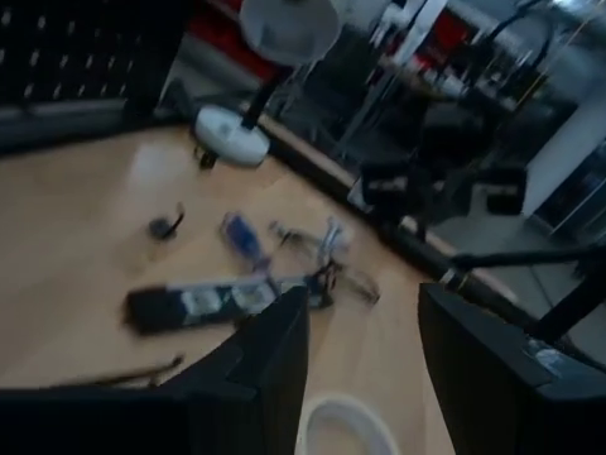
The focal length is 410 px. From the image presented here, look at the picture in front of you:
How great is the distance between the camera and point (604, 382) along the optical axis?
0.186 ft

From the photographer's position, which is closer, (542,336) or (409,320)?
(409,320)

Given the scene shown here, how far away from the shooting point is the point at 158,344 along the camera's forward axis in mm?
318

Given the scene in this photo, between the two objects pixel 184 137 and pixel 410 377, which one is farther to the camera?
pixel 184 137

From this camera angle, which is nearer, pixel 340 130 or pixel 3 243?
pixel 3 243

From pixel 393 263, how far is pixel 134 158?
1.381 ft

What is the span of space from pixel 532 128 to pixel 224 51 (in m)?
3.856

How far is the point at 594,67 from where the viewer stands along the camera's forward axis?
451.9 cm

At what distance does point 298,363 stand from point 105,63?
47.4cm

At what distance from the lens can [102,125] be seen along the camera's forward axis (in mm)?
499

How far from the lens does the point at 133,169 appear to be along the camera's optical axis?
48.7cm

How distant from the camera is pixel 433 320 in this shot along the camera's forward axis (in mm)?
91

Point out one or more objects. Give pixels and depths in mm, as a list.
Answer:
- wrenches [325,243]: 599 mm

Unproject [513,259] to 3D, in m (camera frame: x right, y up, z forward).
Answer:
(0.371, -0.057, 0.699)

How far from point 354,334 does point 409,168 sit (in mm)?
203

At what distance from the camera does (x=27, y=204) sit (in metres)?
0.361

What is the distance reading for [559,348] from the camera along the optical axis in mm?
730

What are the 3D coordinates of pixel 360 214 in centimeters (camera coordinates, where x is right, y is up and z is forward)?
(10.7, 2.4, 75.3)
